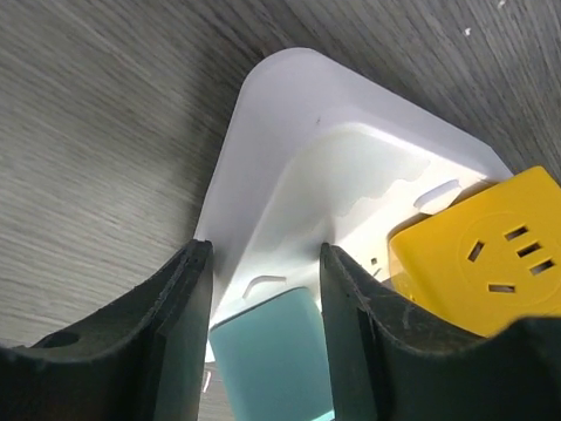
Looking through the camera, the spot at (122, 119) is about 0.14 m away.
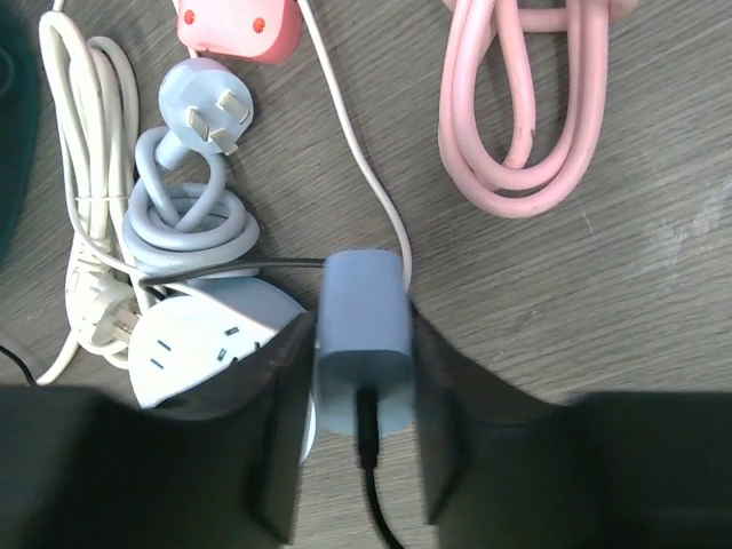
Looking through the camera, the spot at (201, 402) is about 0.08 m away.
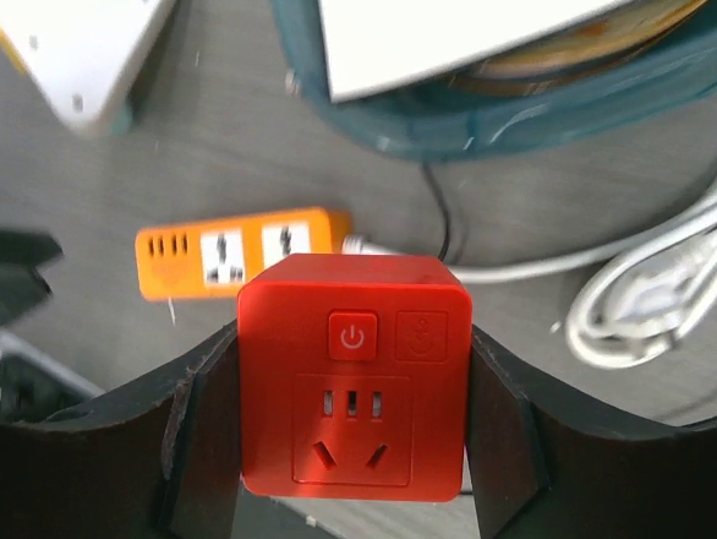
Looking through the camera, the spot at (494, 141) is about 0.19 m away.
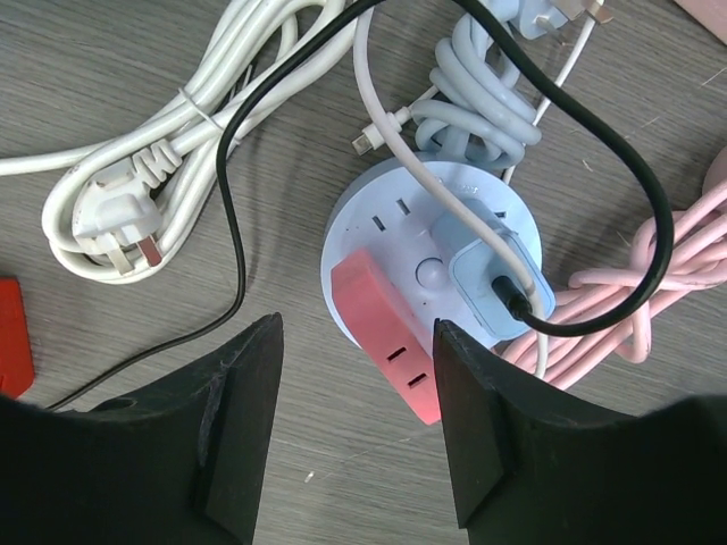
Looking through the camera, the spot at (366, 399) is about 0.25 m away.
